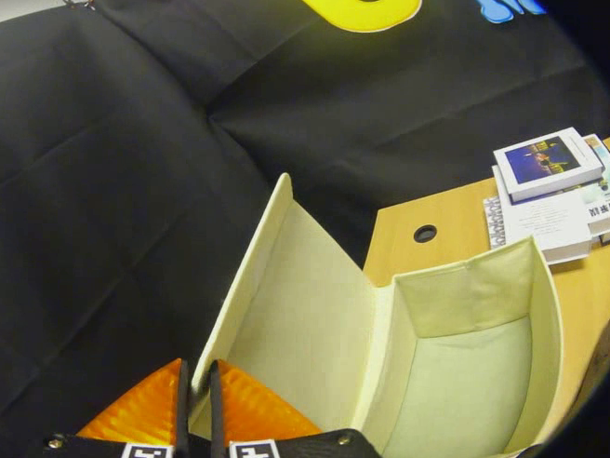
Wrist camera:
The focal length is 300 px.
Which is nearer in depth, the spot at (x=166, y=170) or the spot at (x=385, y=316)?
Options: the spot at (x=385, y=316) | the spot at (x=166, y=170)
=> the spot at (x=385, y=316)
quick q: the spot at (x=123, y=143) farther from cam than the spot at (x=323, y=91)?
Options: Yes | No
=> No
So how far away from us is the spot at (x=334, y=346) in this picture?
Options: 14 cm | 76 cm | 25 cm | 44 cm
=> 25 cm
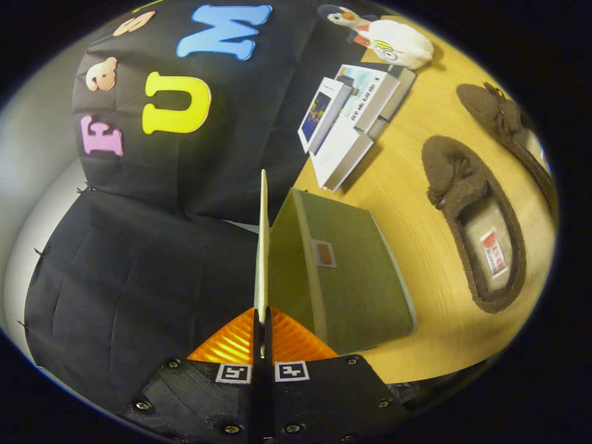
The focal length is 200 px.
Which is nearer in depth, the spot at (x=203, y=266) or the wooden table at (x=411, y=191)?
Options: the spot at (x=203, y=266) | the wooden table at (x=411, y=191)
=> the wooden table at (x=411, y=191)
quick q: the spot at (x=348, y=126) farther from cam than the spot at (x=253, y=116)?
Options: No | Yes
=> No
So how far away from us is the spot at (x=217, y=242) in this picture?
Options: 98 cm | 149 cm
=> 98 cm
